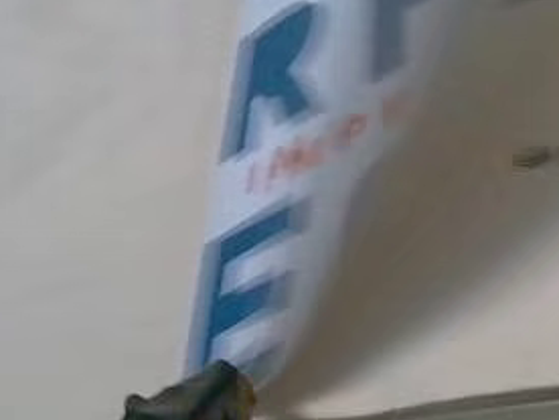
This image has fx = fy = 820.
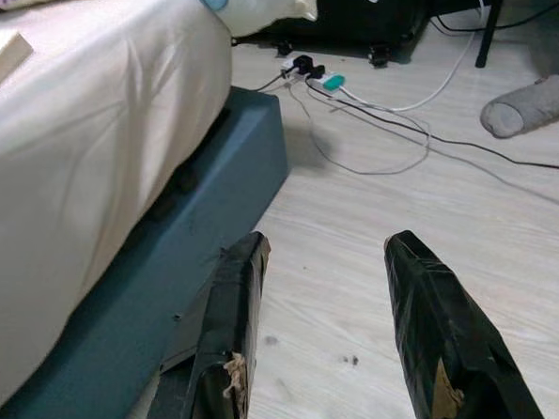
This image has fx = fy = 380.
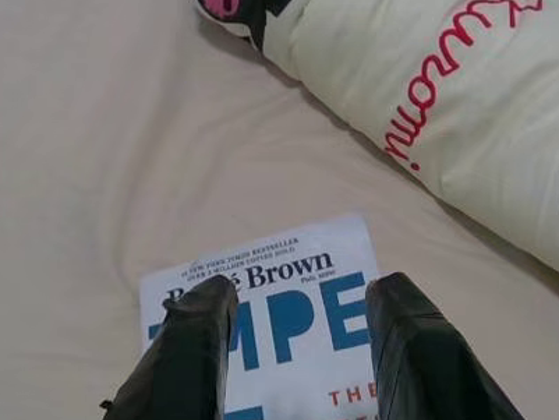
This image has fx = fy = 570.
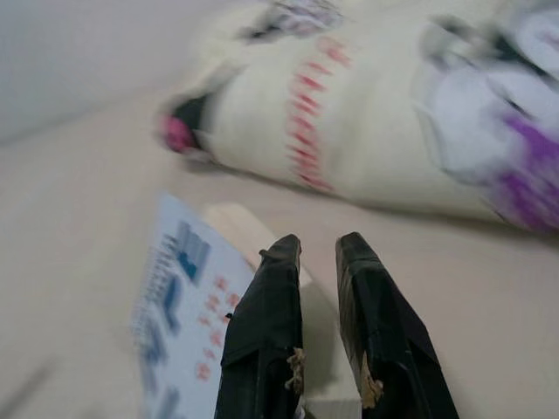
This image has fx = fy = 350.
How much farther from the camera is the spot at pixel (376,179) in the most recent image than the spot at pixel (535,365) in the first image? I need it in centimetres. 11.7
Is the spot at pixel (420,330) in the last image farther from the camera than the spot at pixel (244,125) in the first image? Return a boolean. False
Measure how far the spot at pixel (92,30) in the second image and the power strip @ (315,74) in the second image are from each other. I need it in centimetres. 69.5
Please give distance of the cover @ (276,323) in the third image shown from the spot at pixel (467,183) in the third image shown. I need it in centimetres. 14.2
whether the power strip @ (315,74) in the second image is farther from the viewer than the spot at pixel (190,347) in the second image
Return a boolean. True
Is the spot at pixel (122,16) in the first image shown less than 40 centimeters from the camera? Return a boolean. True
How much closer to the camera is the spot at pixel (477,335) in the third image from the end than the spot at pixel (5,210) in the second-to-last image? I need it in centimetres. 32.1
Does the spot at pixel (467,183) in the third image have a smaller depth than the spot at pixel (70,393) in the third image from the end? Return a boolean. True
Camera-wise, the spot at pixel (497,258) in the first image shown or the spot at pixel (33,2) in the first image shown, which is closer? spot at pixel (497,258) in the first image shown
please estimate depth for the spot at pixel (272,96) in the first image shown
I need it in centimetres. 13.9
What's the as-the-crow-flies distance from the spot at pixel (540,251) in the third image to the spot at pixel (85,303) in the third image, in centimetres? 27.0
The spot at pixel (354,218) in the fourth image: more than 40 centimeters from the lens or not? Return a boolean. False
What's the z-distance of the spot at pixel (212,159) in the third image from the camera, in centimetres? 40.6
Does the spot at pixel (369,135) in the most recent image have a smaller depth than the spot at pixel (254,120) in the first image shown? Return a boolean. False
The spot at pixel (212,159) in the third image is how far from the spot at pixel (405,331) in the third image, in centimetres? 33.3
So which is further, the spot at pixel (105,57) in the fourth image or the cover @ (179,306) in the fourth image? spot at pixel (105,57) in the fourth image
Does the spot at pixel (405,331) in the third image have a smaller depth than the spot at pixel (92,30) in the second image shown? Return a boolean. True
